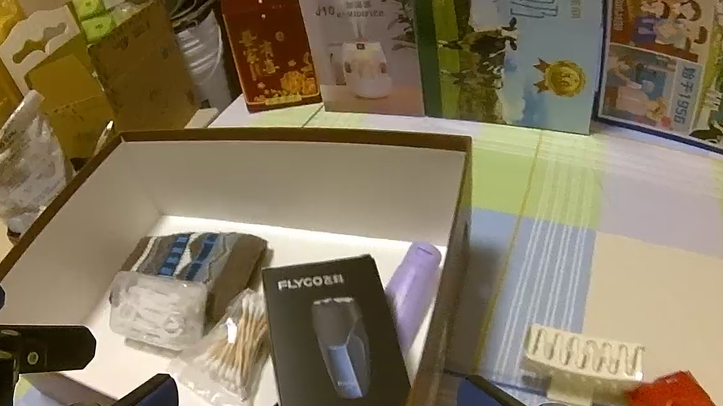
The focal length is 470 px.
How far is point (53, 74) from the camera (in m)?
0.950
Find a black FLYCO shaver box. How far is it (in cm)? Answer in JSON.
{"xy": [338, 359], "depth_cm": 27.9}
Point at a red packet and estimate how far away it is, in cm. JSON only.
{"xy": [264, 24], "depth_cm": 52.4}
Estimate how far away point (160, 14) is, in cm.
112.0
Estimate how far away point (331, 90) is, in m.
0.559
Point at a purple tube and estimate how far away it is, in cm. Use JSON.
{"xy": [411, 285], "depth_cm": 35.2}
